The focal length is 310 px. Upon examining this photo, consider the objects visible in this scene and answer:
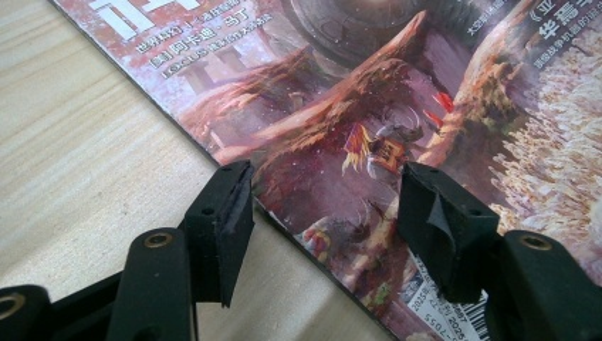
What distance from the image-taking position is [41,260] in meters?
0.096

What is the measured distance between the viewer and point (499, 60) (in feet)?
0.489

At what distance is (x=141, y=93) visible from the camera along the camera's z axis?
5.11 inches

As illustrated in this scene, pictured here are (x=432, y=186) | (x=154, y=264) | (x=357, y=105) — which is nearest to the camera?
(x=154, y=264)

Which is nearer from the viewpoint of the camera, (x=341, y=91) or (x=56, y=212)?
(x=56, y=212)

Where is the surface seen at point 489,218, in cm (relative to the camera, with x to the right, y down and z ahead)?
(4.1, 1.0, 6.7)

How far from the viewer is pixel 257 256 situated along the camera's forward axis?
105 millimetres

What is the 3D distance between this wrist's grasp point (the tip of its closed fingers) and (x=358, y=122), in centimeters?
3.3

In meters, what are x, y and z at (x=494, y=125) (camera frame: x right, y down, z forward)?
(0.085, -0.020, 0.134)

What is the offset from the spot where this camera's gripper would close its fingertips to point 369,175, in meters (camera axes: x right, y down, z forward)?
(0.017, -0.006, 0.004)

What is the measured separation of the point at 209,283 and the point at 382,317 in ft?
0.199

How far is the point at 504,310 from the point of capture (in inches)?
2.52

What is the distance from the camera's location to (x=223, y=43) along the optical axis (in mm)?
139

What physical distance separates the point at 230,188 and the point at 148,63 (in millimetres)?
89

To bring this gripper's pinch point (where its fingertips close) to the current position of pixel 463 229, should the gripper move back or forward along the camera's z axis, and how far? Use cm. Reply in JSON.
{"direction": "back", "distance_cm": 4.5}

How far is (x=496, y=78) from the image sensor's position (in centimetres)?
14.4

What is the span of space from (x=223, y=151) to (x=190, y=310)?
0.247 feet

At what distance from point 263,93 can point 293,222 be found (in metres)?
0.056

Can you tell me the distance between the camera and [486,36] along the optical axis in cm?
15.3

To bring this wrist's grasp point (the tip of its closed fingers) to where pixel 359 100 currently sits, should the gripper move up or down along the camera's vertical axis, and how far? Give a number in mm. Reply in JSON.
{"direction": "up", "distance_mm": 38}

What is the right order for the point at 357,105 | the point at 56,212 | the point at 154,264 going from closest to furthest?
the point at 154,264
the point at 56,212
the point at 357,105

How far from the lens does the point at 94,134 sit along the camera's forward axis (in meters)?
0.118

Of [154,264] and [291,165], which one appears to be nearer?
[154,264]

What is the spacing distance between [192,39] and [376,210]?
11.0cm

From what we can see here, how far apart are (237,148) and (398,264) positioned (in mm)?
72

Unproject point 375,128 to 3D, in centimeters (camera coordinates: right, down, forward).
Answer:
(3.1, -1.7, 12.7)

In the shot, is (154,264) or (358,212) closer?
(154,264)
